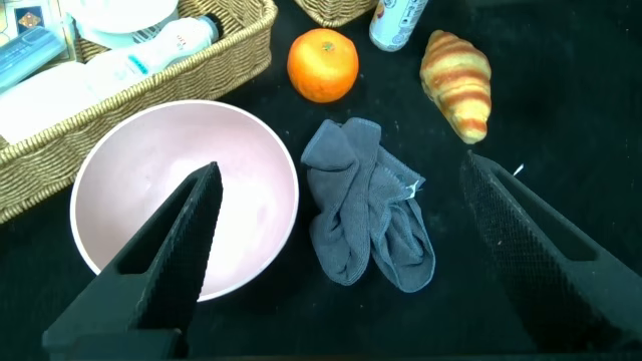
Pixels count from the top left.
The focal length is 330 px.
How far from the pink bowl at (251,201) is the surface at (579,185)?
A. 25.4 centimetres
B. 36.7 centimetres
B.

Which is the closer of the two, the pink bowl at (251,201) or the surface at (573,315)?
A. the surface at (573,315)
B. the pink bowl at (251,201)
A.

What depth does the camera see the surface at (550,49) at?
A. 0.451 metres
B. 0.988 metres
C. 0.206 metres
A.

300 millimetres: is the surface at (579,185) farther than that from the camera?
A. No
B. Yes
B.

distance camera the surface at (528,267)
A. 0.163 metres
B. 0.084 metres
B.

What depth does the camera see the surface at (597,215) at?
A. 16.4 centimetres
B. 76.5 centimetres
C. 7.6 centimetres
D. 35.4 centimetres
D.

